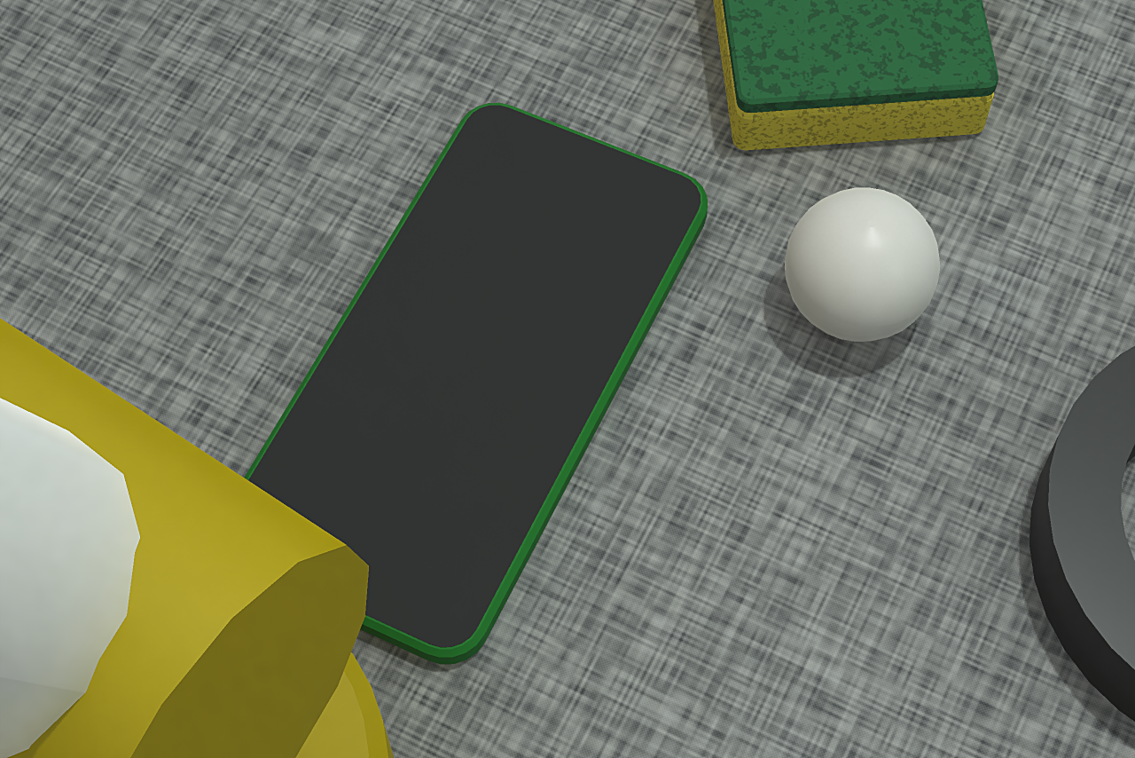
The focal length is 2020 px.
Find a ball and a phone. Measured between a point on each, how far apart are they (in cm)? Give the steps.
Ball: at (862, 264), depth ~ 50.3 cm
Phone: at (479, 367), depth ~ 52.3 cm
Difference across the image ~ 10.0 cm
Depth difference = 52.3 - 50.3 = 2.0 cm
Total distance = sqrt(difference across the image**2 + depth difference**2) = sqrt(10.0**2 + 2.0**2) = 10.2 cm
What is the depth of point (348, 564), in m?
0.35
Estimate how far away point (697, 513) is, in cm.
51.2
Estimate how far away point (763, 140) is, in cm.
55.8
